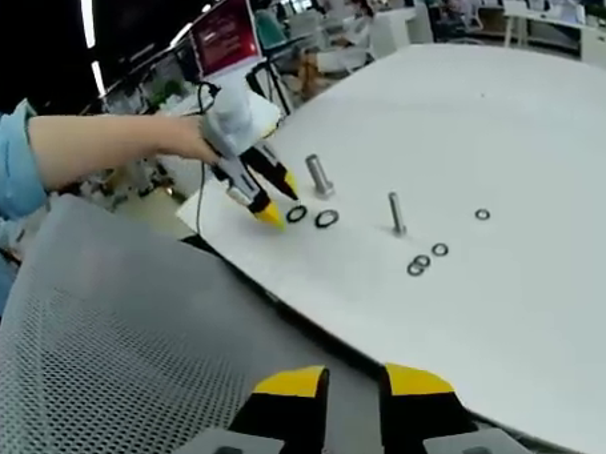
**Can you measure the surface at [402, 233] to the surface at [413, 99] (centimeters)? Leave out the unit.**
42.4

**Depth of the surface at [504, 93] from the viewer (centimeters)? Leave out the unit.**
47.0

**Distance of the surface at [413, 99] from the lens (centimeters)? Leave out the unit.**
57.6

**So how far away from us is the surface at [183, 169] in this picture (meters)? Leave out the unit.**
2.217

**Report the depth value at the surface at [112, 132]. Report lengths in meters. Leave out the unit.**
0.280

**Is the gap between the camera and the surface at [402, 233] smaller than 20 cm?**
no

